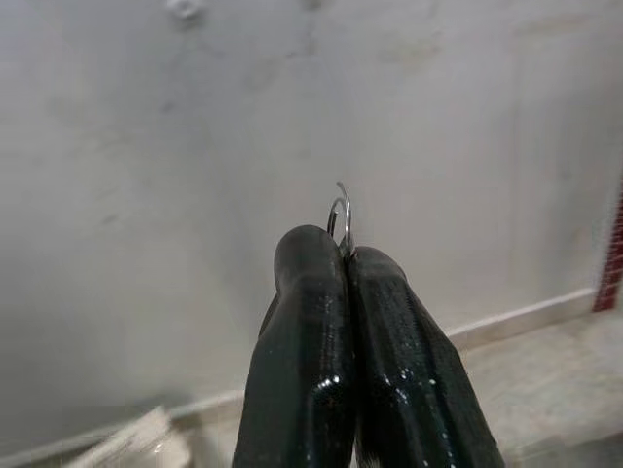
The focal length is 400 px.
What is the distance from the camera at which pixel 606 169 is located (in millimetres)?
936

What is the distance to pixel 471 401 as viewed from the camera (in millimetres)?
58

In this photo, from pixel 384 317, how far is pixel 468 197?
2.977 feet

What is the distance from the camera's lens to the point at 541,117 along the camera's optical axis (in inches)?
33.81

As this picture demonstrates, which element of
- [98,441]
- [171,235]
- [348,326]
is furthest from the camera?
[98,441]

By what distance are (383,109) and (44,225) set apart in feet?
2.336

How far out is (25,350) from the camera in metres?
0.864

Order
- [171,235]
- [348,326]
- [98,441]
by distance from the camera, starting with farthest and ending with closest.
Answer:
[98,441] → [171,235] → [348,326]

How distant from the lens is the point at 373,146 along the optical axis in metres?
0.827

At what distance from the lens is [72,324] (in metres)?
0.859

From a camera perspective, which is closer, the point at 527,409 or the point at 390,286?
the point at 390,286

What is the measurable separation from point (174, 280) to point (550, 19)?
93.7cm

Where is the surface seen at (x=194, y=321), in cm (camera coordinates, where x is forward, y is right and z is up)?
(91.0, -27.0, -20.8)

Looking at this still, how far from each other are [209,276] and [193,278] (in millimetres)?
35

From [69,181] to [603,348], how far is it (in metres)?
1.317

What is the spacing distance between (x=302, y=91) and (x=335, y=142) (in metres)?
0.120

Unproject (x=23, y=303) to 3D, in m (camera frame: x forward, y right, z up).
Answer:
(0.827, -0.596, -0.154)

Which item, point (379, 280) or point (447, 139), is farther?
point (447, 139)

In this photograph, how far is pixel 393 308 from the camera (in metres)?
0.067

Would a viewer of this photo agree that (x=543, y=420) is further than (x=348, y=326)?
Yes

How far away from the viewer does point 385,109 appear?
2.647 ft

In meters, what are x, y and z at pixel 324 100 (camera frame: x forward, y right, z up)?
(0.786, 0.023, 0.251)

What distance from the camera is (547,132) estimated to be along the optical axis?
0.873m
